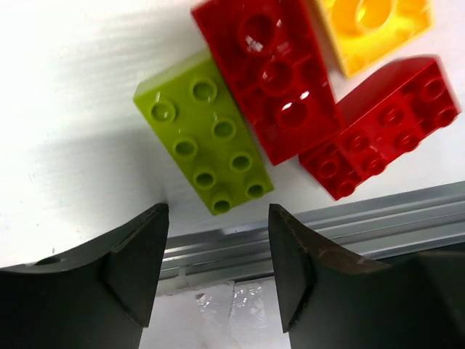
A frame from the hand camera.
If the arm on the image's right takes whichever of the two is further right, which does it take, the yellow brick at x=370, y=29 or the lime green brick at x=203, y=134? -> the yellow brick
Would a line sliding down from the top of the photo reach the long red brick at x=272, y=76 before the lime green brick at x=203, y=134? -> yes
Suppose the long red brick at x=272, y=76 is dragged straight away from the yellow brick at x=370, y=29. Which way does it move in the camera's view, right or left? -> left
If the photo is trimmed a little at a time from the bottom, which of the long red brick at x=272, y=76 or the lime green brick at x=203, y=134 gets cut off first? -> the lime green brick
